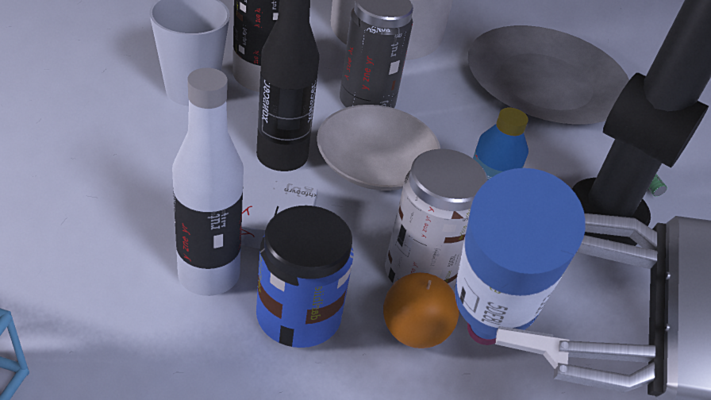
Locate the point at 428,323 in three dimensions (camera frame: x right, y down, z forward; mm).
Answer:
(64, 109, 671)

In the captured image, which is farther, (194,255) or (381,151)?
(381,151)

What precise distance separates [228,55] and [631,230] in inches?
25.46

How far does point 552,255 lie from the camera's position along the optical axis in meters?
0.39

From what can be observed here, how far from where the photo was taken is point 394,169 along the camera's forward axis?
0.88m

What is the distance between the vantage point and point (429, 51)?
3.507 ft

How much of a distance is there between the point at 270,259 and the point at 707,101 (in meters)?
0.75

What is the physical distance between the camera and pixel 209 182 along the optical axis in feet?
2.05

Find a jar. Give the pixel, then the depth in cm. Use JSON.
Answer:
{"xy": [303, 275], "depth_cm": 62.4}

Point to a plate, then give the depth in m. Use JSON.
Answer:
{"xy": [547, 74], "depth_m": 1.068}

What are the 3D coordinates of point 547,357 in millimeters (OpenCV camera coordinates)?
(123, 100, 485)

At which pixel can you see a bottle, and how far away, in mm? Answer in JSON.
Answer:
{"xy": [516, 250], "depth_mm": 394}

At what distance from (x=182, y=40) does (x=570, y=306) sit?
1.657 ft

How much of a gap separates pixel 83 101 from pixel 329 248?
431 mm

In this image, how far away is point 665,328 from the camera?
475 mm

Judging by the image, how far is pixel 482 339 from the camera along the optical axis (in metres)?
0.59

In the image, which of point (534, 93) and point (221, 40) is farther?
point (534, 93)

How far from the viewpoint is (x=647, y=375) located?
0.47 metres

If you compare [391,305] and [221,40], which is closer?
[391,305]

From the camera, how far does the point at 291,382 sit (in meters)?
0.67
